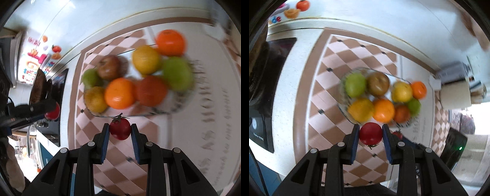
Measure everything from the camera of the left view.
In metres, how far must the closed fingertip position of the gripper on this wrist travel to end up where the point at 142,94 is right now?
0.063

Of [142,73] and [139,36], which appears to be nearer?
[142,73]

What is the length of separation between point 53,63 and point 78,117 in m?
0.465

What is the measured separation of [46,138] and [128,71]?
0.683 metres

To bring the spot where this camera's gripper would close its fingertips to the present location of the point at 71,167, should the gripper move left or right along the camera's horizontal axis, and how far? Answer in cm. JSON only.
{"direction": "left", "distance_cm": 4.3}

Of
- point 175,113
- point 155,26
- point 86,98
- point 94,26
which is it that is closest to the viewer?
point 175,113

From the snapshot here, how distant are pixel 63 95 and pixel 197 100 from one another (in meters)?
0.498

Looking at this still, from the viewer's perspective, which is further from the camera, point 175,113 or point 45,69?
point 45,69

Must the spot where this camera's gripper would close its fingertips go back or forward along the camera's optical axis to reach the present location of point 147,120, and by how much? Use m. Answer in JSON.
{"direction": "forward", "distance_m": 0.059}

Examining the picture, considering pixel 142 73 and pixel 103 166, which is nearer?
pixel 142 73

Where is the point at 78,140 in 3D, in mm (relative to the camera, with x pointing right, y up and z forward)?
(-140, -129, 278)

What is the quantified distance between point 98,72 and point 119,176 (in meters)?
0.266

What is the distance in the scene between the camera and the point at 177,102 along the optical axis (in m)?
0.145

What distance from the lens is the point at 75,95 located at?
0.331 metres

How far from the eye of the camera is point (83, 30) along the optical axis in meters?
0.283

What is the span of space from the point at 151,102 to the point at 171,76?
54mm

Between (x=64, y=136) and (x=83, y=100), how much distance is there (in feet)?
0.639

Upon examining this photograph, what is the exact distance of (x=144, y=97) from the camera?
146 mm

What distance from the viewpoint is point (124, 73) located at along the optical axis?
22.9cm

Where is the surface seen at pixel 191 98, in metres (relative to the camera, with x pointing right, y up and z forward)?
(0.147, 0.009, 0.148)

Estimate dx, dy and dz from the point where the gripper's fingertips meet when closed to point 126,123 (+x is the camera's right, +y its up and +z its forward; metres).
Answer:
(0.007, 0.009, -0.010)

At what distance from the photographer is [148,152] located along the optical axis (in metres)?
0.069

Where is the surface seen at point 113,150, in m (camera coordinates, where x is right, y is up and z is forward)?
(-0.015, -0.121, 0.210)

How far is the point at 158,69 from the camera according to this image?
16.4 centimetres

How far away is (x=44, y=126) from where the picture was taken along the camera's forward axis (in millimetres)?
499

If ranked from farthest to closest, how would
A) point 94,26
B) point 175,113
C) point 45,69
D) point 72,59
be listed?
point 45,69 > point 72,59 > point 94,26 > point 175,113

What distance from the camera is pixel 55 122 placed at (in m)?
0.392
